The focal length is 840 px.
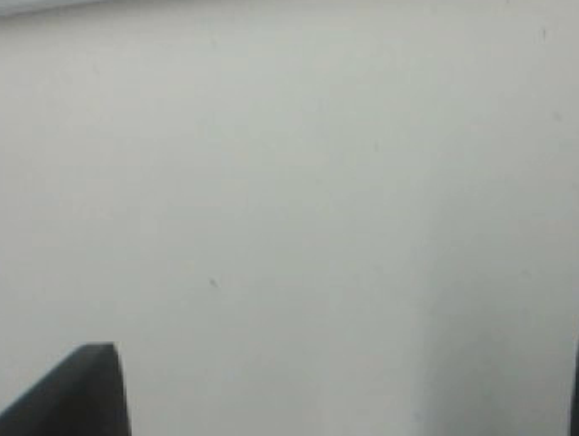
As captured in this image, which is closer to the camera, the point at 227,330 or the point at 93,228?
the point at 227,330

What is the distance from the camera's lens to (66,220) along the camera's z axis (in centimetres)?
26.4

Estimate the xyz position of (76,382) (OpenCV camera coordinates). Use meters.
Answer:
(-0.027, 0.021, 0.109)

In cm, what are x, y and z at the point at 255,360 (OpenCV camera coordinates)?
(-0.9, 3.7, 22.4)

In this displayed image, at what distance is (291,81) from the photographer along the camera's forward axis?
24.9 centimetres

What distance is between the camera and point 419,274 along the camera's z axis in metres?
0.214

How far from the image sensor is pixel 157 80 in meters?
0.269

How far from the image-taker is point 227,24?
26.6 centimetres

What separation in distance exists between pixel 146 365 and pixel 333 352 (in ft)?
0.179

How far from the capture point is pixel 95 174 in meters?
0.266

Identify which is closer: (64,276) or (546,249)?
(546,249)

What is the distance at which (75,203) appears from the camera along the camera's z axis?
10.44 inches

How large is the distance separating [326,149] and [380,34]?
0.125ft

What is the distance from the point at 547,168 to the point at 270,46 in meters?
0.094

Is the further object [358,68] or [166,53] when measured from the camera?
[166,53]

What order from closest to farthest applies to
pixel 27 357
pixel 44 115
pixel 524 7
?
pixel 524 7
pixel 27 357
pixel 44 115

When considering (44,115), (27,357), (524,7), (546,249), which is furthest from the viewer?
(44,115)

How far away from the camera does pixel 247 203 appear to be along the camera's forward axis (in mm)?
241

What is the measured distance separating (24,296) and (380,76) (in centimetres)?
12.5

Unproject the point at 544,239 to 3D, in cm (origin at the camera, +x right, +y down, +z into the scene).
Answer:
(6.2, 0.5, 20.5)

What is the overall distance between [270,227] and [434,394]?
0.065m

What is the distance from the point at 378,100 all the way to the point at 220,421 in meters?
0.097

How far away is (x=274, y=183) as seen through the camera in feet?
0.786
